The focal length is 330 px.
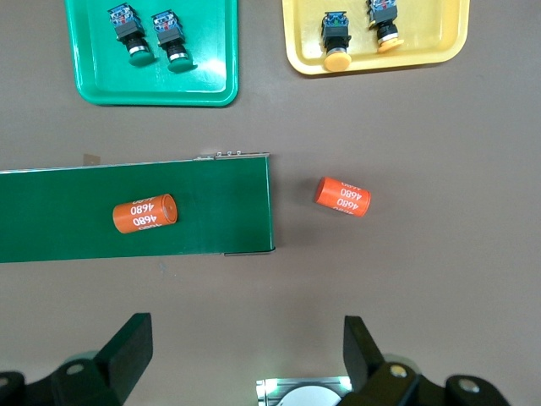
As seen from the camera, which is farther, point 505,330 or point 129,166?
point 505,330

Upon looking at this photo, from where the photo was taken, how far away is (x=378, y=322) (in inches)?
24.87

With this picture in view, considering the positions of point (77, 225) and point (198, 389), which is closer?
point (77, 225)

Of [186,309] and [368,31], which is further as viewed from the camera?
[186,309]

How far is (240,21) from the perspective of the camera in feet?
1.642

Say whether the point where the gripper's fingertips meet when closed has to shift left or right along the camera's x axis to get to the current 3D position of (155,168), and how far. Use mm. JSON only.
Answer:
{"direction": "left", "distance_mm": 165}

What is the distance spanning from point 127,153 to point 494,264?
0.685 m

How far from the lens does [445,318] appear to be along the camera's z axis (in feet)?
2.056

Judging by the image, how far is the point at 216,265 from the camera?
606 mm

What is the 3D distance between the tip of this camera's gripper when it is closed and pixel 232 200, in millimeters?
350

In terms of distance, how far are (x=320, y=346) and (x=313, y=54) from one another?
536 millimetres

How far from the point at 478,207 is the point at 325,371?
432 millimetres

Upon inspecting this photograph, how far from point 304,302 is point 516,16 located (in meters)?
0.577

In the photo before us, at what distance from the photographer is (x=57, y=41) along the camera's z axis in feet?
1.681

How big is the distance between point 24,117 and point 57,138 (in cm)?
6.1

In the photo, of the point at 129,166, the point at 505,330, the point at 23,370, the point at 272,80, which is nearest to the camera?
the point at 129,166

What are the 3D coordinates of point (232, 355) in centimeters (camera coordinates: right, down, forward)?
(-8.0, 30.6, 65.8)

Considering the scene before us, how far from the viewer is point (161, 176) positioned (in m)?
0.494

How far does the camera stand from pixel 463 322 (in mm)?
628

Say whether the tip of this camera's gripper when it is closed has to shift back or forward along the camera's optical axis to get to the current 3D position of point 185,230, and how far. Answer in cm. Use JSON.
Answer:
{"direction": "forward", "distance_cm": 35.0}

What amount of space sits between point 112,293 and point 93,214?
19.7 centimetres

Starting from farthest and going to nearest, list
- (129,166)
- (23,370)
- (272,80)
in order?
(23,370)
(272,80)
(129,166)

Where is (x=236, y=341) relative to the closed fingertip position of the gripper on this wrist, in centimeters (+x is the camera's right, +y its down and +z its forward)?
(-6.2, 21.3, 48.5)

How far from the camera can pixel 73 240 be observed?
520 mm

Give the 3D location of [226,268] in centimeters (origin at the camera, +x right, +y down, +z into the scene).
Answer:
(-8.5, 11.9, 60.8)

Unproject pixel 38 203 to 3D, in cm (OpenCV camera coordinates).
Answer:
(-36.6, -0.1, 50.7)

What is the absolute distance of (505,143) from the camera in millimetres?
539
